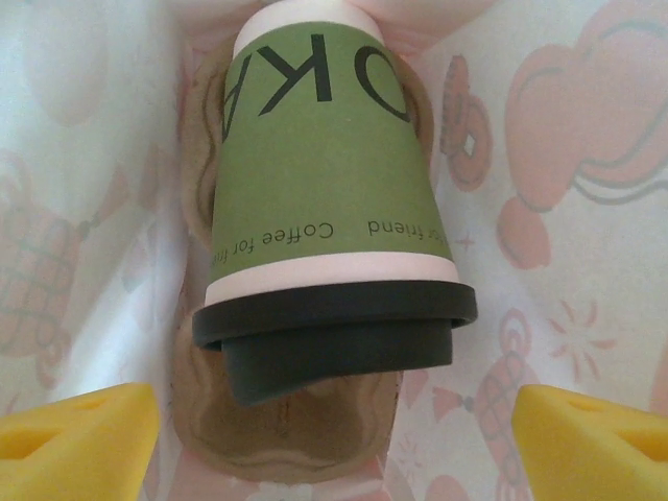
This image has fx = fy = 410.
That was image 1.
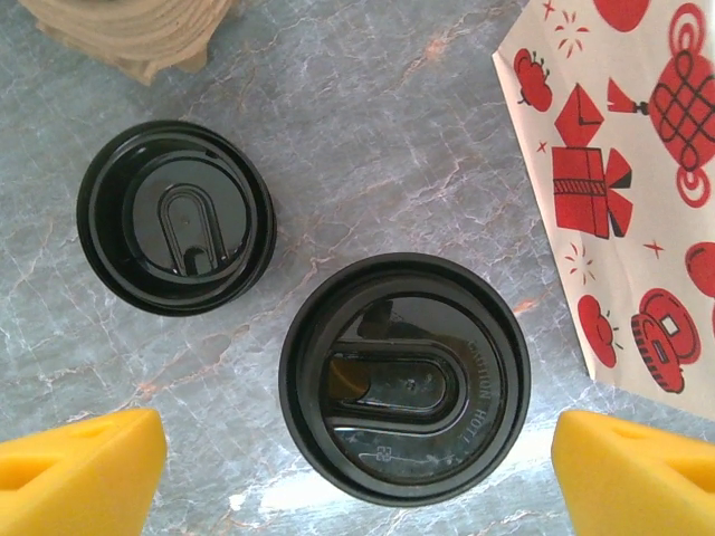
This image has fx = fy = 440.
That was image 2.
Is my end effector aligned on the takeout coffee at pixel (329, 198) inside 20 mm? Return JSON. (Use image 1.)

{"answer": false}

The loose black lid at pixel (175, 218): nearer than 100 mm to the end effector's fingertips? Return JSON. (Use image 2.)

{"answer": false}

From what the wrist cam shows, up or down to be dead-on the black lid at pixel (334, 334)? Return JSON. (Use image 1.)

{"answer": "up"}

